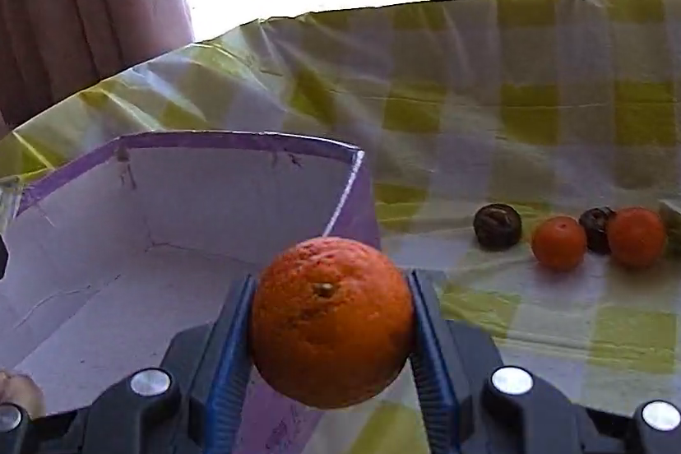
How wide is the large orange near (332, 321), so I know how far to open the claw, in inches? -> 1.4 in
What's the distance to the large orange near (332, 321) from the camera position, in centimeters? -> 9.5 cm
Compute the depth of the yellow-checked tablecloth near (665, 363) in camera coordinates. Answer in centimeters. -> 24.5 cm
